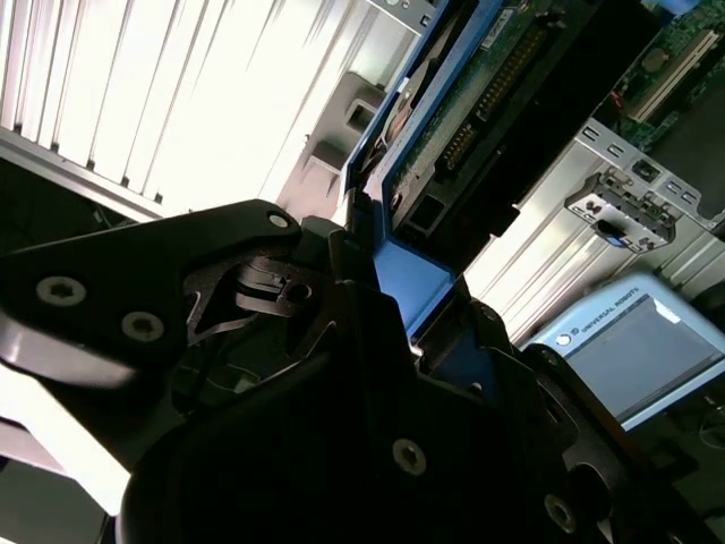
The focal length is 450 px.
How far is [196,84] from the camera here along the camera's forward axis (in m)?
0.45

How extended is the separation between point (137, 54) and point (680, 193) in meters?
0.49

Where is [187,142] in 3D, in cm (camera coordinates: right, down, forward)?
(-18.7, -13.8, 48.1)

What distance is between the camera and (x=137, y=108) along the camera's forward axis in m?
0.46

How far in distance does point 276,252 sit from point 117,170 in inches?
18.85

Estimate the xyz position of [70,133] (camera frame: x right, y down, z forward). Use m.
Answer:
(-0.315, -0.148, 0.480)

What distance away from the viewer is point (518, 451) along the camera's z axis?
80 millimetres

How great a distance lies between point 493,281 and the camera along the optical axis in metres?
0.56

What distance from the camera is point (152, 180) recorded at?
0.51 meters

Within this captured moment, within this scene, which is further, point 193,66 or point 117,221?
point 117,221

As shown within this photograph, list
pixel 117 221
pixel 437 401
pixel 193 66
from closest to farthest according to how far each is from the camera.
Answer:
pixel 437 401
pixel 193 66
pixel 117 221

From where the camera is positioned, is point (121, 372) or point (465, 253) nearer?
point (121, 372)

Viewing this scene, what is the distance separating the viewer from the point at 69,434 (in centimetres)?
6.5

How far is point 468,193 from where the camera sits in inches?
4.91

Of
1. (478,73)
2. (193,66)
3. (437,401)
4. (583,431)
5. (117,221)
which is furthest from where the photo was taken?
(117,221)

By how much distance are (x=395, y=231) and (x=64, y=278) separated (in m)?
0.09

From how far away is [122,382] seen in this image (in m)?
0.07

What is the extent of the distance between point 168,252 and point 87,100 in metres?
0.48

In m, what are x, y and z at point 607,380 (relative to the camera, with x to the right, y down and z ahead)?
(0.331, 0.148, 0.595)

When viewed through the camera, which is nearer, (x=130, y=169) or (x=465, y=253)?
(x=465, y=253)

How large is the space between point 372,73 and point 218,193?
0.22 metres

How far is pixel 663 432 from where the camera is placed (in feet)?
6.12

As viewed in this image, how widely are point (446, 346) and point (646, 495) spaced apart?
55 millimetres
